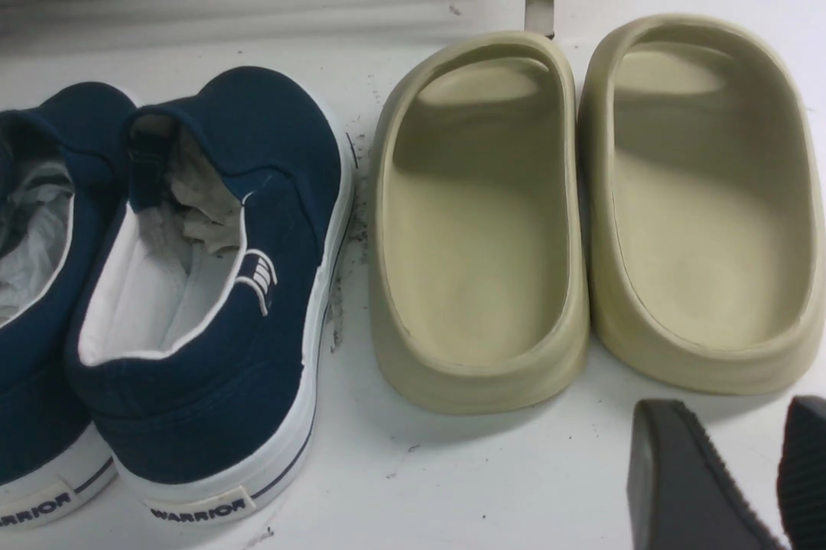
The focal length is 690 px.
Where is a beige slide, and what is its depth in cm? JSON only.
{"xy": [697, 157], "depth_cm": 33.2}
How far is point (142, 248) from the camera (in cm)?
27.8
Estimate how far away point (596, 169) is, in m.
0.31
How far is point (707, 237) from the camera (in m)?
0.30
